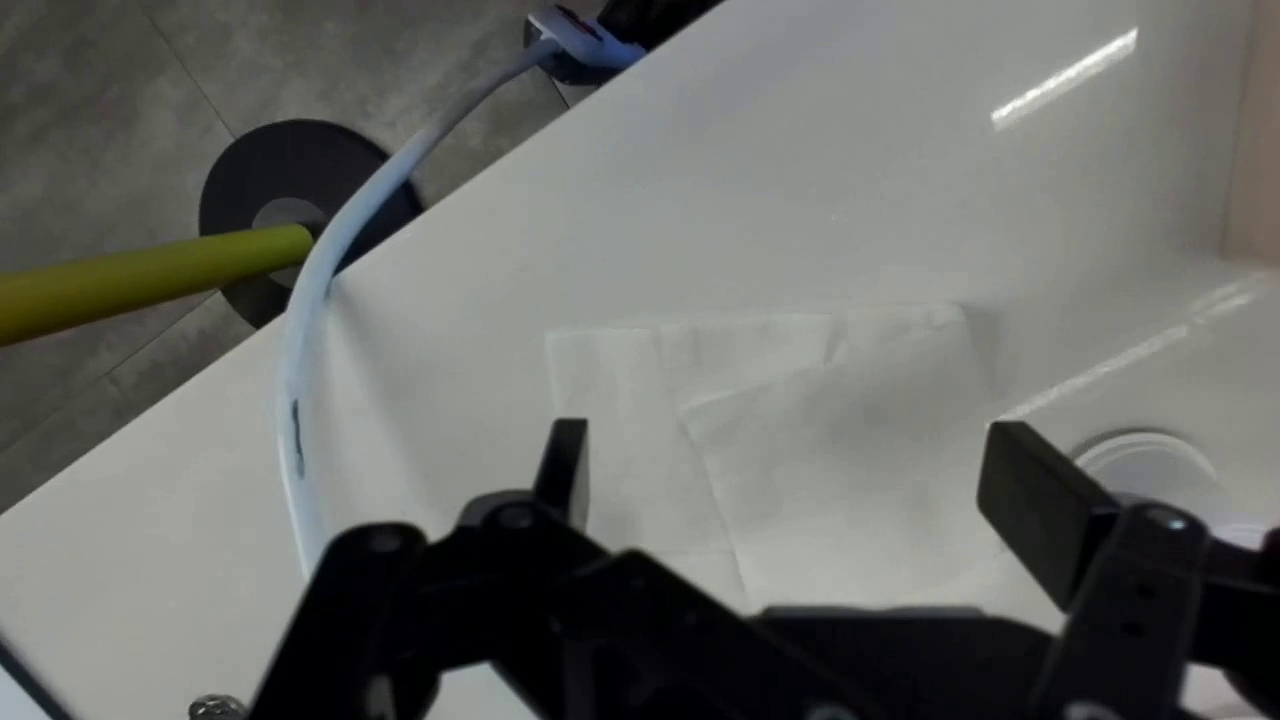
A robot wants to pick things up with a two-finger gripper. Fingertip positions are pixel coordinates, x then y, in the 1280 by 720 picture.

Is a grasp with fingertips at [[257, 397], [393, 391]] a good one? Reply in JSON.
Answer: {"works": true}

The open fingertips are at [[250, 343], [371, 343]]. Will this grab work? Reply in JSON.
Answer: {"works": true}

